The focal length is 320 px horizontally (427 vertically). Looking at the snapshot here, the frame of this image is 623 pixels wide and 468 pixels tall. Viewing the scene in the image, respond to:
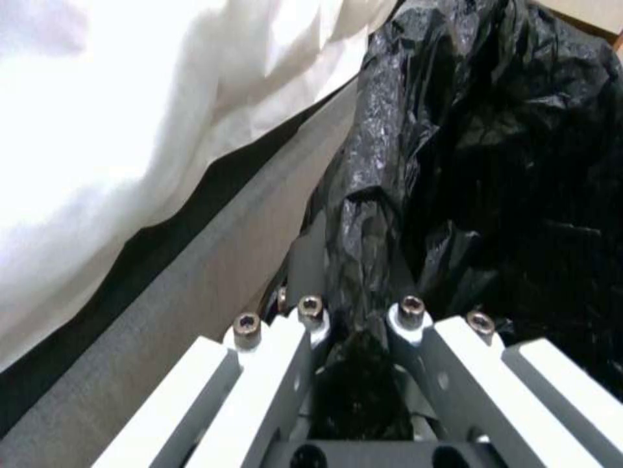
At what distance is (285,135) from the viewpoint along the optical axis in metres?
0.466

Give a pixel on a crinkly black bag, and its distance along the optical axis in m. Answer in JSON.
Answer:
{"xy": [494, 162], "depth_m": 0.176}

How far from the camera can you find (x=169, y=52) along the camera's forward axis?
153 mm

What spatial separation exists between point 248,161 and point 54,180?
0.917ft

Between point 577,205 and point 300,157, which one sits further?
point 300,157

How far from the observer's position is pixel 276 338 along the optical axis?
0.282ft

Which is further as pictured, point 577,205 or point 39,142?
point 577,205

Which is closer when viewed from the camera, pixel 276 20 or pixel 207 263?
pixel 276 20

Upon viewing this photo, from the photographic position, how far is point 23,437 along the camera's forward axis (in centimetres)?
24.3

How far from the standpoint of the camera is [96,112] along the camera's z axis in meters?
0.132

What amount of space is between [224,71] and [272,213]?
27.2cm

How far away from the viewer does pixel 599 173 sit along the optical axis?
0.165 metres

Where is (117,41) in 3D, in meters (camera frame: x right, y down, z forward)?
(-0.081, -0.059, 0.130)

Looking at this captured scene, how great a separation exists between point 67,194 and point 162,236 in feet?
0.586

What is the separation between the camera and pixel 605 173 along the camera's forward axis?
0.163 meters

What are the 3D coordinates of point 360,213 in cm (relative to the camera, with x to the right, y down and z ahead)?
(1.7, -0.5, 10.7)

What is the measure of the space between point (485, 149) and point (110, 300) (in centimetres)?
30.3

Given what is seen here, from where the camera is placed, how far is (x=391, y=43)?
14.7 cm
